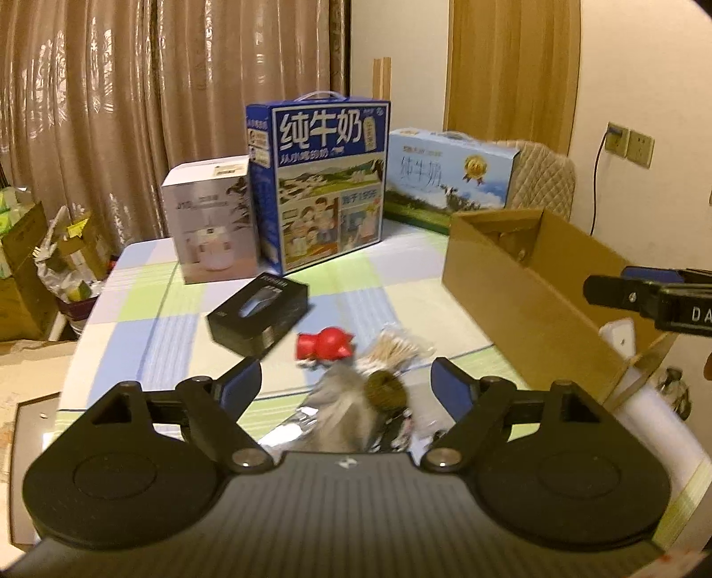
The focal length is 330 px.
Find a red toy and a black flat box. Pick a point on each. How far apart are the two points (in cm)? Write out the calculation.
Red toy: at (325, 345), depth: about 38.1 cm
Black flat box: at (258, 311), depth: about 41.4 cm
Gap in the image plane: about 9.5 cm
Depth gap = 41.4 - 38.1 = 3.3 cm
Total distance = sqrt(gap in the image plane^2 + depth gap^2) = sqrt(9.5^2 + 3.3^2) = 10.1 cm
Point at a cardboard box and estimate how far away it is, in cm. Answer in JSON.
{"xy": [534, 285], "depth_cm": 32.9}
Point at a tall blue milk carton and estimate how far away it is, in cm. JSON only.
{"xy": [321, 178], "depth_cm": 51.1}
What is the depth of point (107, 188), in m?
1.22
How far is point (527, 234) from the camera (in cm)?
54.2
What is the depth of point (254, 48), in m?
1.14
